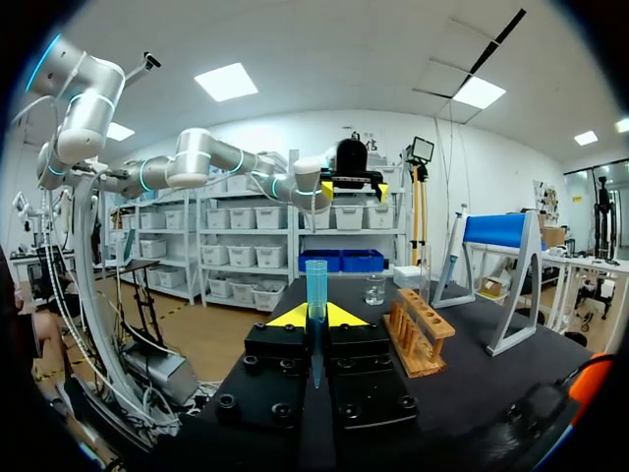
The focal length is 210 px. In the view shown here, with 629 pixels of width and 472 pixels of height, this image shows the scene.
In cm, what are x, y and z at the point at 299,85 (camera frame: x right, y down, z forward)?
(-23.0, -171.3, 201.6)

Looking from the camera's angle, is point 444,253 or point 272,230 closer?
point 272,230

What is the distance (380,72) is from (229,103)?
1.974m

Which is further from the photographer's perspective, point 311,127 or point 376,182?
point 311,127

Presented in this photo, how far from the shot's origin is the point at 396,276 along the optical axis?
78.7cm

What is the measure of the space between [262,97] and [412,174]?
2057 millimetres

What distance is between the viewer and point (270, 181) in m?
0.801

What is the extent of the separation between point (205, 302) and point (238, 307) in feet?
1.436

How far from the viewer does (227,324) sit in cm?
180.1

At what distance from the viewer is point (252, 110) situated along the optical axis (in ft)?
8.254

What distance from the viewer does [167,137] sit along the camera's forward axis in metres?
2.792

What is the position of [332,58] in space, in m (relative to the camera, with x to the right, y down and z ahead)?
(0.139, -1.707, 1.542)

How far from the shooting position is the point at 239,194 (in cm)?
212.9

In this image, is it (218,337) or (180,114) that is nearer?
(218,337)

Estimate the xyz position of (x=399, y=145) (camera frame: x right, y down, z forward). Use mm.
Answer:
(1096, -1151, 2501)

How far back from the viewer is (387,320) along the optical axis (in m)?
0.454

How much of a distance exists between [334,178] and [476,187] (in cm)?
311.6

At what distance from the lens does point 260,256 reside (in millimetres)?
2150

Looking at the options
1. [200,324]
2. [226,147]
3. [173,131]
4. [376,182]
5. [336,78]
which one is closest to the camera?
[376,182]

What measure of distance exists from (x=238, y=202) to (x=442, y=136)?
3086mm

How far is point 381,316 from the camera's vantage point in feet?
1.683

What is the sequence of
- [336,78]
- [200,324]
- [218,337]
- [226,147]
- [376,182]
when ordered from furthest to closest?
1. [336,78]
2. [200,324]
3. [218,337]
4. [226,147]
5. [376,182]

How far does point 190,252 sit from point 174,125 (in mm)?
2108
